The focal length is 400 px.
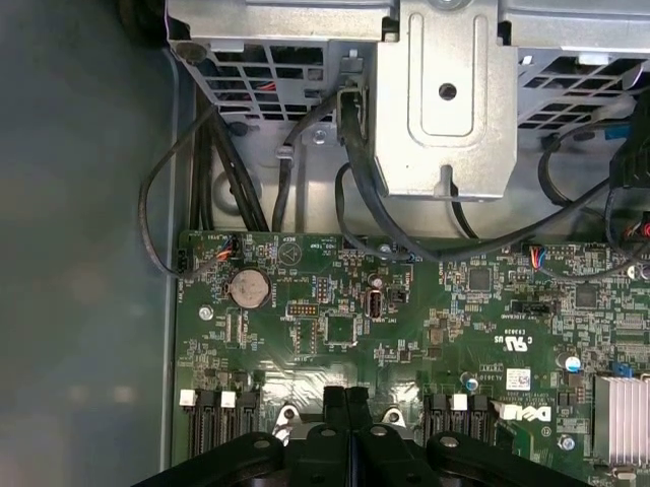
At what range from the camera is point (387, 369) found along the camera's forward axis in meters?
0.215

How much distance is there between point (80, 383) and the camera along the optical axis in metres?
0.137

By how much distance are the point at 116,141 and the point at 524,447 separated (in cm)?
22.0

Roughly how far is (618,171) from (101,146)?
0.207 metres

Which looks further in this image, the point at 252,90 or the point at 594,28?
the point at 252,90

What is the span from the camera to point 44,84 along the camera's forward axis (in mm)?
116

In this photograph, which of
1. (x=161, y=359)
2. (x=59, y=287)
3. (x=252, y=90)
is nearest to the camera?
(x=59, y=287)

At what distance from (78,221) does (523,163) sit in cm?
22.4

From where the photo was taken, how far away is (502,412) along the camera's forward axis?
195 mm

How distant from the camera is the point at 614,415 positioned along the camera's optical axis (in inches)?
8.08

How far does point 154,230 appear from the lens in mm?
193

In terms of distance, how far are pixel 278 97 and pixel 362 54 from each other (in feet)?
0.192

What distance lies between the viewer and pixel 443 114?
0.444ft

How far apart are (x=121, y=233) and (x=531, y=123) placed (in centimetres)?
20.9

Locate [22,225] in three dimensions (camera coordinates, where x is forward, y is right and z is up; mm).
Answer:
(109, -82, 6)

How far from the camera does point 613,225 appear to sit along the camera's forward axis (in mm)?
219

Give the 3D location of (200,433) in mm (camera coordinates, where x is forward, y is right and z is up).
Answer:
(212, -64, -98)

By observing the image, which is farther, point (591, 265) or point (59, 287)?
point (591, 265)

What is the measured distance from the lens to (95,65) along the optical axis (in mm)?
141

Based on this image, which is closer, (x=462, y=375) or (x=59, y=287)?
(x=59, y=287)

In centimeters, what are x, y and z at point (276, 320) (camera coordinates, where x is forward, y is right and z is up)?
(21.6, -2.4, -3.9)

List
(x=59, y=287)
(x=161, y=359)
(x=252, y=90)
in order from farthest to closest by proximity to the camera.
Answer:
1. (x=161, y=359)
2. (x=252, y=90)
3. (x=59, y=287)

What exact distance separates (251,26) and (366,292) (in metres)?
0.135
